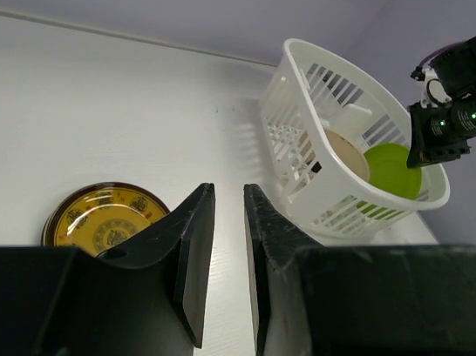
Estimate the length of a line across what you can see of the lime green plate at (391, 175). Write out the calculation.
Real span ≈ 10.3 cm
Opposite edges: (367, 159), (421, 177)
Span in the image = √((421 − 367)² + (177 − 159)²) = 57 px
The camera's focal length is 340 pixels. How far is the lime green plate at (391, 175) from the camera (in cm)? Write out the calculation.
Depth = focal length × real span / span in the image = 340 × 10.3 / 57 = 61.4 cm
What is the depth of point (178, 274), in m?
0.072
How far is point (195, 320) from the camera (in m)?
0.095
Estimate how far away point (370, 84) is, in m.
0.736
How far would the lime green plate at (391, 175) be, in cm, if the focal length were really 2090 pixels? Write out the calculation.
Depth = focal length × real span / span in the image = 2090 × 10.3 / 57 = 377.7 cm
